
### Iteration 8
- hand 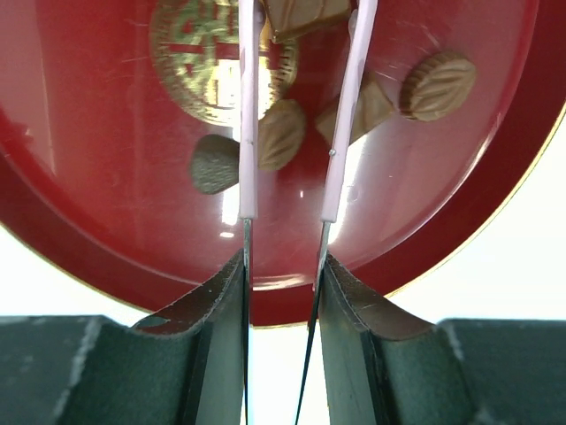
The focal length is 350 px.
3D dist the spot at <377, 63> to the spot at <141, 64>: 11.3 cm

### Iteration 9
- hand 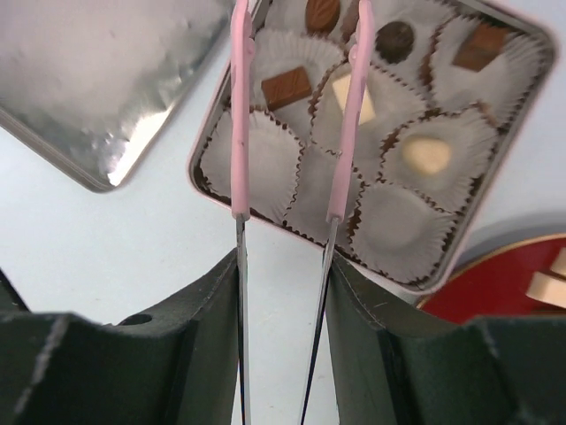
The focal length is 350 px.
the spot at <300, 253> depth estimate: 27.8 cm
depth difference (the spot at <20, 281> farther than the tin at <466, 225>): 6.9 cm
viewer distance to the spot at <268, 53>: 25.0 cm

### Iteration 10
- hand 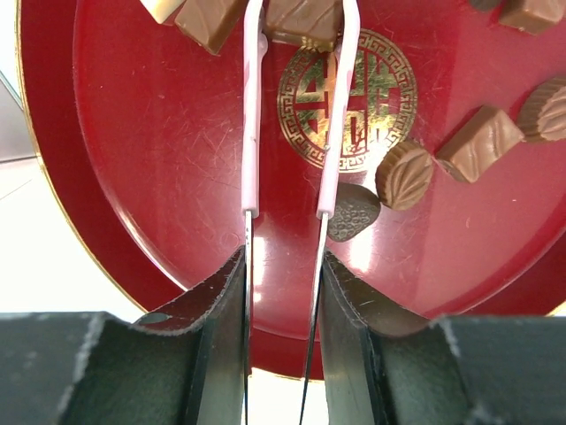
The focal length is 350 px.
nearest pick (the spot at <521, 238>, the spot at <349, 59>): the spot at <349, 59>
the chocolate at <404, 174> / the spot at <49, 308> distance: 22.7 cm
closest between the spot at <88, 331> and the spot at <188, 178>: the spot at <88, 331>

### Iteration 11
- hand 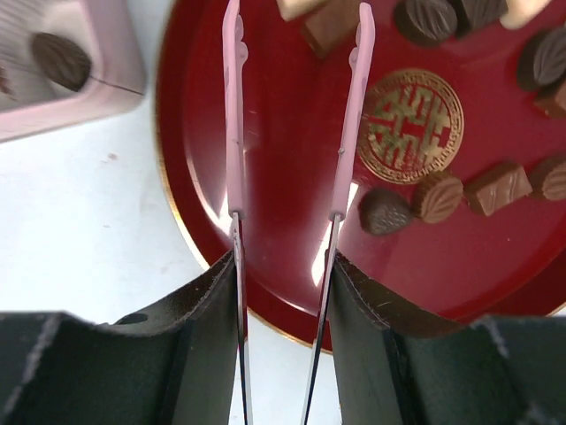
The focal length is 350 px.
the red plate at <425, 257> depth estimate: 23.5 cm

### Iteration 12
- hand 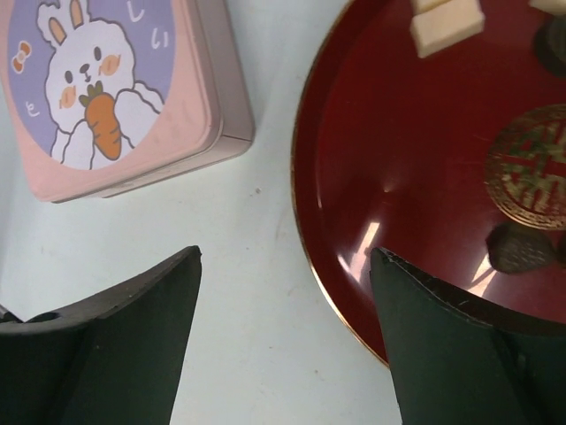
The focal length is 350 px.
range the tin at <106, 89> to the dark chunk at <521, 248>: 27.7 cm
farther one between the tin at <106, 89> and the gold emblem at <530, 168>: the tin
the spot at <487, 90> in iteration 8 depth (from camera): 16.3 cm
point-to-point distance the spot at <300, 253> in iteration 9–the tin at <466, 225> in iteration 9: 12.1 cm
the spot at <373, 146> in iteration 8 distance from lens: 17.8 cm
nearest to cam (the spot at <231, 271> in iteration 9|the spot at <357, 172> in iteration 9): the spot at <231, 271> in iteration 9
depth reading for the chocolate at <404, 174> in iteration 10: 16.6 cm
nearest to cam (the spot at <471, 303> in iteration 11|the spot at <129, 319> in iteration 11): the spot at <129, 319> in iteration 11
